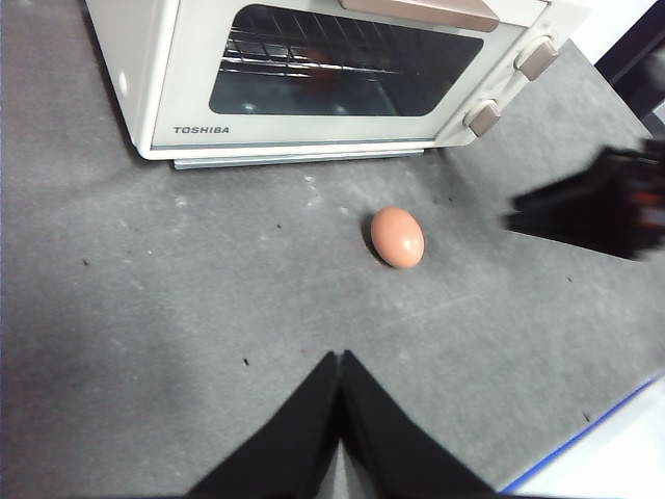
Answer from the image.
which nearer point (466,312) vs point (575,57): point (466,312)
point (115,458) camera distance: 263 millimeters
camera depth of point (496,94): 469 millimeters
range to point (595,337): 507 millimeters
